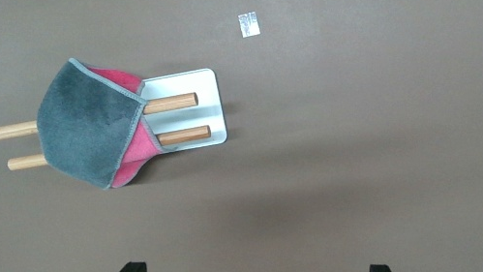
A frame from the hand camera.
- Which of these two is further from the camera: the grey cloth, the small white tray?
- the small white tray
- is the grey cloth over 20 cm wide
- no
